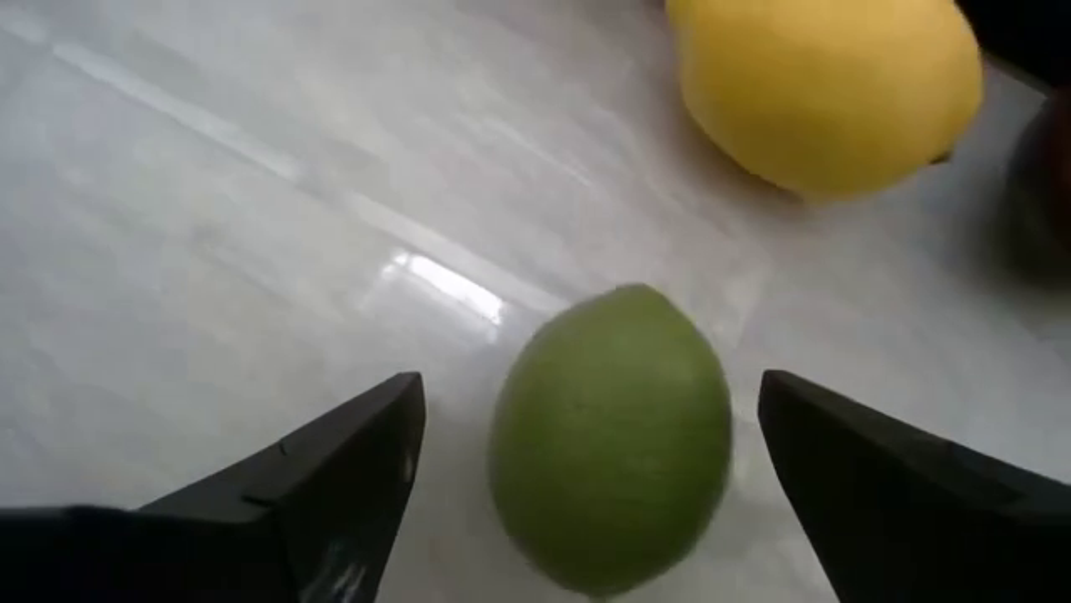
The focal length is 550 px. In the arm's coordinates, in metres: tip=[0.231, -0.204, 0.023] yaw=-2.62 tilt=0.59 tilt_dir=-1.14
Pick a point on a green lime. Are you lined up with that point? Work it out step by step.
Green lime: at (611, 438)
Going straight down, the gripper lands at: (590, 397)
Error right in the picture ≈ 0.002 m
Error up in the picture ≈ -0.007 m
Picture right, in the arm's axes = (cos(yaw), sin(yaw)) = (cos(-2.62), sin(-2.62)) = (-0.867, -0.498)
Picture up, in the arm's axes = (-sin(yaw), cos(yaw)) = (0.498, -0.867)
Move = error right · picture right + error up · picture up = 0.002 · (-0.867, -0.498) + (-0.007) · (0.498, -0.867) = (-0.005, 0.005) m
Target = tip + move = (0.231, -0.204) + (-0.005, 0.005) = (0.226, -0.199) m
Distance to move = √((-0.005)² + 0.005²) = 0.007 m
Lined up (within 0.02 m)? 0.007 < 0.02, so yes
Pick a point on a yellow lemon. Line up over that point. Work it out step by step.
Yellow lemon: at (830, 84)
Going straight down, the gripper lands at: (590, 397)
Error right in the picture ≈ 0.051 m
Error up in the picture ≈ 0.067 m
Picture right, in the arm's axes = (cos(yaw), sin(yaw)) = (cos(-2.62), sin(-2.62)) = (-0.867, -0.498)
Picture up, in the arm's axes = (-sin(yaw), cos(yaw)) = (0.498, -0.867)
Move = error right · picture right + error up · picture up = 0.051 · (-0.867, -0.498) + 0.067 · (0.498, -0.867) = (-0.011, -0.083) m
Target = tip + move = (0.231, -0.204) + (-0.011, -0.083) = (0.220, -0.287) m
Distance to move = √((-0.011)² + (-0.083)²) = 0.084 m
Lined up to begin with (within 0.02 m)? 0.084 ≥ 0.02, so no
